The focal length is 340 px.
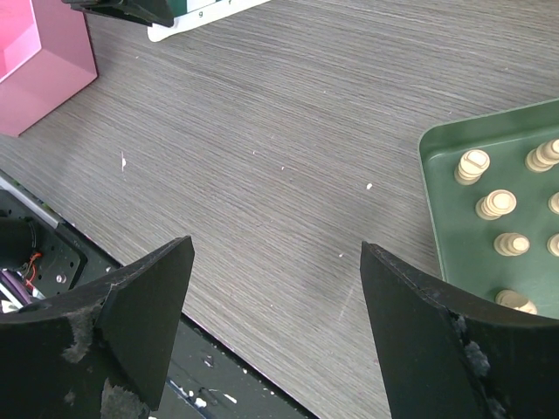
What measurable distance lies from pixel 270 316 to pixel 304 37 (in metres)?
0.26

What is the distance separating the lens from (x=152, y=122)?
380mm

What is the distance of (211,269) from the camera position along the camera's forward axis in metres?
0.33

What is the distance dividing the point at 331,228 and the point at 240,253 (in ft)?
0.29

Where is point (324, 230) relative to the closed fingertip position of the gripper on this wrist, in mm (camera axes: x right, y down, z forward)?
(40, 1, 145)

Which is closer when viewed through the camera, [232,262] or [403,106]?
[403,106]

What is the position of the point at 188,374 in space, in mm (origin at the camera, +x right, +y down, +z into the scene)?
(-90, 161, 330)

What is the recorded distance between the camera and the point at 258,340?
0.31m

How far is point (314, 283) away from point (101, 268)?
25.0cm

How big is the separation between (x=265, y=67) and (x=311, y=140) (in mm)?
91

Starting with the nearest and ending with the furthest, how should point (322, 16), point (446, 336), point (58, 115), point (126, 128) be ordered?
point (446, 336)
point (322, 16)
point (126, 128)
point (58, 115)

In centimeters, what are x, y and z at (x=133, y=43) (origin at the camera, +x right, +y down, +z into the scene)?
(-17.6, -19.8, 40.4)

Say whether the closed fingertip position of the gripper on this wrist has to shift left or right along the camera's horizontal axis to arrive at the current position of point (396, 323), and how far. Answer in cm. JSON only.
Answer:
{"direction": "right", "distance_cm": 3.8}

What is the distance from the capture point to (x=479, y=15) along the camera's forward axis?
0.869 ft

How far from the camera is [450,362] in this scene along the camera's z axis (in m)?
0.07

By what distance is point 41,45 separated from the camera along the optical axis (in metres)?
0.35

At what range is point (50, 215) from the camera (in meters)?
0.43

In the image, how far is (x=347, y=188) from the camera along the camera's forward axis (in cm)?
29.0

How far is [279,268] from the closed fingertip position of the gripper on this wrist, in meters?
0.16

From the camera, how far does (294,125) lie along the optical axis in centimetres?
31.4

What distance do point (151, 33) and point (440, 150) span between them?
34.2cm

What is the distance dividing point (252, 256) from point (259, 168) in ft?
0.27

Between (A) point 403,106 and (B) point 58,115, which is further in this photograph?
(B) point 58,115

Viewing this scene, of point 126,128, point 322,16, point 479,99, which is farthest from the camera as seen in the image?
point 126,128

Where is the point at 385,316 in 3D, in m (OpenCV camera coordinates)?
(0.035, 0.036, 0.115)

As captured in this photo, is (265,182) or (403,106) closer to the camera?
(403,106)

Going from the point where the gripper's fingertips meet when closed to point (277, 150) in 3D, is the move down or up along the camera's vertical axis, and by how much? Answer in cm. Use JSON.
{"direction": "up", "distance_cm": 7.2}
